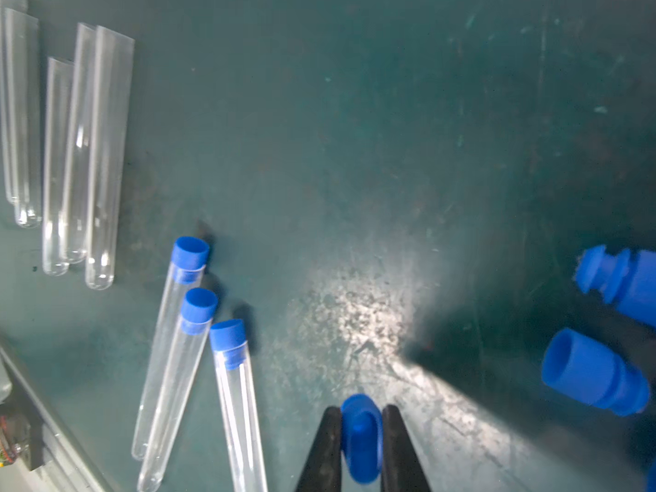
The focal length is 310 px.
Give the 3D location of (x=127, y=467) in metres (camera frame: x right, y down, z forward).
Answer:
(-0.158, 0.164, 0.261)

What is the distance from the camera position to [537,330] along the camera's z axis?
3.54 inches

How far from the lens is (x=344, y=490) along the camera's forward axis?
14.0 cm

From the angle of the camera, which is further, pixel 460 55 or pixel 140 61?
pixel 140 61

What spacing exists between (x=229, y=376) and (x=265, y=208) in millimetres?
82

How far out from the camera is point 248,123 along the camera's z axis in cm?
14.6

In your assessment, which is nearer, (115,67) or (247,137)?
(247,137)

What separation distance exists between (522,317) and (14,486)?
0.65m

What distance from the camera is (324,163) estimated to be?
0.413 ft

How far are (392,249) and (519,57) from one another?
0.07 m

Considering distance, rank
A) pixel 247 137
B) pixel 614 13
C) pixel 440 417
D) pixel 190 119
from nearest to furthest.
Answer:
pixel 614 13, pixel 440 417, pixel 247 137, pixel 190 119

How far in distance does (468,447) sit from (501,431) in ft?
0.04

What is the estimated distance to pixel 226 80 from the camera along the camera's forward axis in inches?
5.94

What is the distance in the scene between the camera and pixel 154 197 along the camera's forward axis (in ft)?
0.64

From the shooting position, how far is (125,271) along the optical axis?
224 mm

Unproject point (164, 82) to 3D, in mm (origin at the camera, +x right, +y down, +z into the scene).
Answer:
(-86, -82, 176)

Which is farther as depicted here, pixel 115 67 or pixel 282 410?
pixel 115 67

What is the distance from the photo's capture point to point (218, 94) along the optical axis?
0.15 meters

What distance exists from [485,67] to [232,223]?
0.12 metres

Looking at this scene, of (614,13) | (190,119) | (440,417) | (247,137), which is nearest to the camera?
(614,13)

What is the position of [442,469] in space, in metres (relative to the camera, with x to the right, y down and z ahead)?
(0.043, 0.078, 0.112)

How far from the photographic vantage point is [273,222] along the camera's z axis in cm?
14.5

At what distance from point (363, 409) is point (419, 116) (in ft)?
0.29
